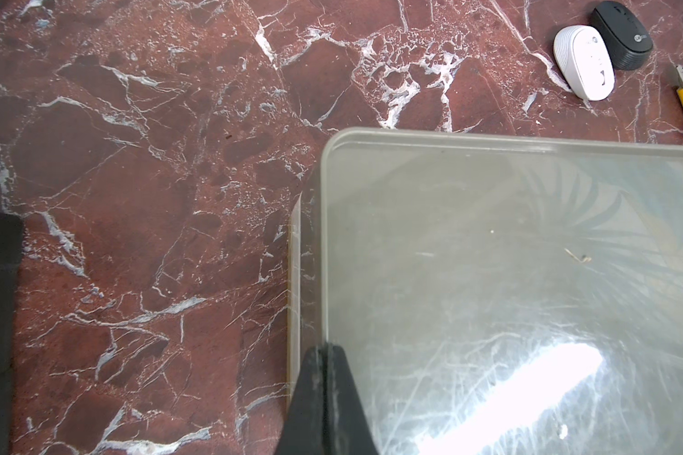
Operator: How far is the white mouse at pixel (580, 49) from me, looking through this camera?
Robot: 38.5 centimeters
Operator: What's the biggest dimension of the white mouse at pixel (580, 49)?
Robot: 9.6 centimeters
